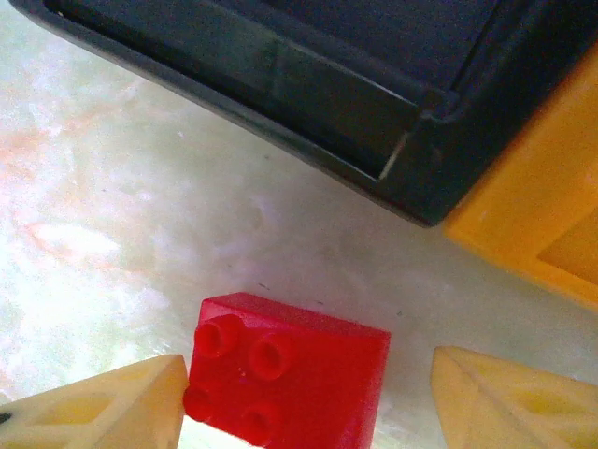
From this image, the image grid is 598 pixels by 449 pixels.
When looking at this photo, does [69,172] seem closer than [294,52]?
No

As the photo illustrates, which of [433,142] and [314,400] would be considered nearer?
[433,142]

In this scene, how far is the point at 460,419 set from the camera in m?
0.077

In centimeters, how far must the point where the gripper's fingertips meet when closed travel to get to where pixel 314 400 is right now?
0.9

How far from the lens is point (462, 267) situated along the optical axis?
10.4cm

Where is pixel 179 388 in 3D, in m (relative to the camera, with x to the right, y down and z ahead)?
(-0.030, 0.041, 0.090)

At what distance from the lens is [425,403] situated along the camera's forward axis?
0.105 metres

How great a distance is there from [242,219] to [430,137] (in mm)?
67

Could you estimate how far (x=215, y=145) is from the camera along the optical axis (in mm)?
116

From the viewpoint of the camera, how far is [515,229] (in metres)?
0.066

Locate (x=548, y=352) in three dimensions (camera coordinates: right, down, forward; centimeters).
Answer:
(6.9, 3.5, 10.1)

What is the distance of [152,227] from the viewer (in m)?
0.118

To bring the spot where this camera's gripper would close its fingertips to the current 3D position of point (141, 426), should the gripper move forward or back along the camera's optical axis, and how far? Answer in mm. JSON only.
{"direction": "back", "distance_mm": 23}

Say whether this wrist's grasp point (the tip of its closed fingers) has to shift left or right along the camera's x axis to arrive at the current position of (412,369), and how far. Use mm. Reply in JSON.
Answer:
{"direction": "right", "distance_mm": 31}

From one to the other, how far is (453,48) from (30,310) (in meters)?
0.159

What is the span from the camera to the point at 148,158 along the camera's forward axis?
119 millimetres

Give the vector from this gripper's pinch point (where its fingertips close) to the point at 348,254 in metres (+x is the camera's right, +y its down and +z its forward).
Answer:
(0.012, -0.028, 0.016)

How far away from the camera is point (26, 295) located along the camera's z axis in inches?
4.88

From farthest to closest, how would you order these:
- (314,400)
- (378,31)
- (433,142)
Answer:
1. (378,31)
2. (314,400)
3. (433,142)

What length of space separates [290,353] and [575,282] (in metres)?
0.060

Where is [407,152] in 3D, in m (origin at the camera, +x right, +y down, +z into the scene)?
(0.020, -0.014, 0.067)

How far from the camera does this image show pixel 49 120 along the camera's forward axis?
0.124 m

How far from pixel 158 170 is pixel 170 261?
30mm

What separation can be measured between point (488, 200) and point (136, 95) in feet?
0.364

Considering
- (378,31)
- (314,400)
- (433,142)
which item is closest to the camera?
(433,142)

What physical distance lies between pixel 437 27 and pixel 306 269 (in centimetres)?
7.9

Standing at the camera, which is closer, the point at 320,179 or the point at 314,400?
the point at 314,400
